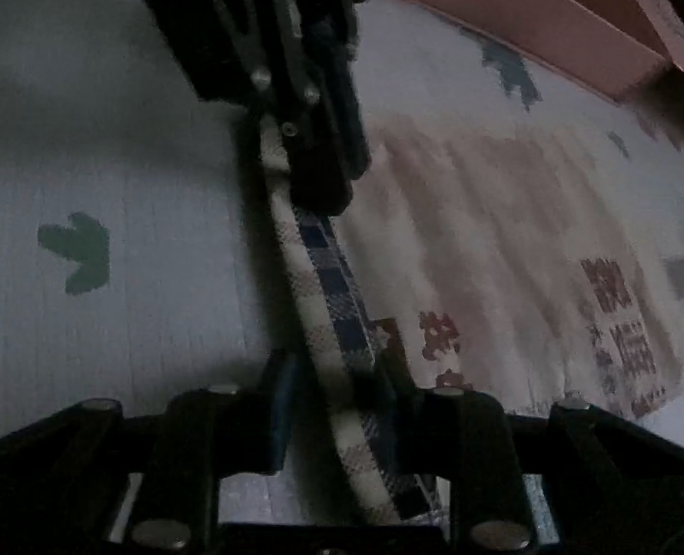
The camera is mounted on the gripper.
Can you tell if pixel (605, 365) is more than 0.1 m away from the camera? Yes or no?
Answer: Yes.
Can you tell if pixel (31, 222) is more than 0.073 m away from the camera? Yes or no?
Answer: Yes.
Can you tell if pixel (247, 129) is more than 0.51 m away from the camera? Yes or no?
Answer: No.
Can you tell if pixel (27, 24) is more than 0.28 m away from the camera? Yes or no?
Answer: No.
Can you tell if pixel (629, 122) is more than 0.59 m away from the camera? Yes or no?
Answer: No.
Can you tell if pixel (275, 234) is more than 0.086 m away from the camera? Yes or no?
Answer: Yes.
